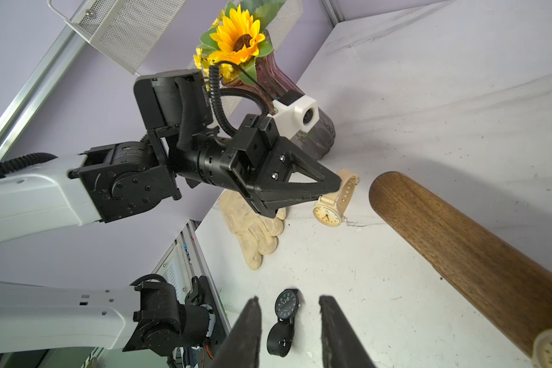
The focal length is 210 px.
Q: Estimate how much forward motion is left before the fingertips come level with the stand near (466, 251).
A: Approx. 7.1 centimeters.
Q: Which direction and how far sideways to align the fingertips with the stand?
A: Right: 14.3 centimeters.
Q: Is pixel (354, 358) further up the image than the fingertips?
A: No.
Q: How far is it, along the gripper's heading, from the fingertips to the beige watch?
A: Approx. 11.3 centimeters.
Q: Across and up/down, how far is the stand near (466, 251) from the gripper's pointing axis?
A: Right: 14.3 centimeters and down: 3.3 centimeters.
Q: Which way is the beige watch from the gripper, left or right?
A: Right.
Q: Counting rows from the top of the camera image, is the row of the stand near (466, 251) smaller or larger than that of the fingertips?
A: Smaller.
